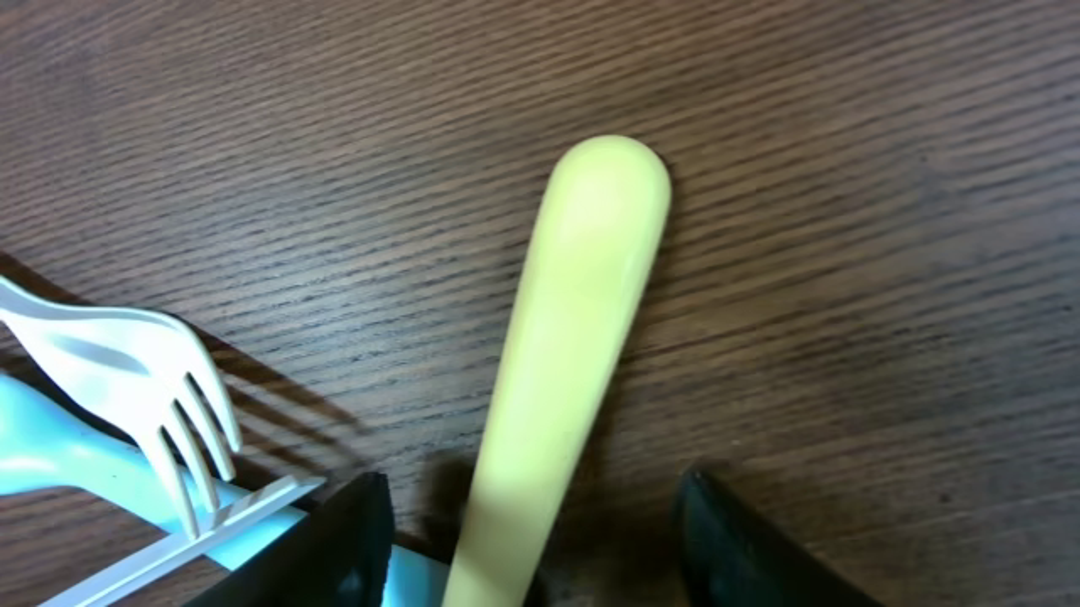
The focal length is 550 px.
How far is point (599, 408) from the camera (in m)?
0.10
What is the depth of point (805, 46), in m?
0.10
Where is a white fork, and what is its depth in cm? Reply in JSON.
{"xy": [122, 354], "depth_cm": 11.6}
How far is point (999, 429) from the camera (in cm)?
9.2
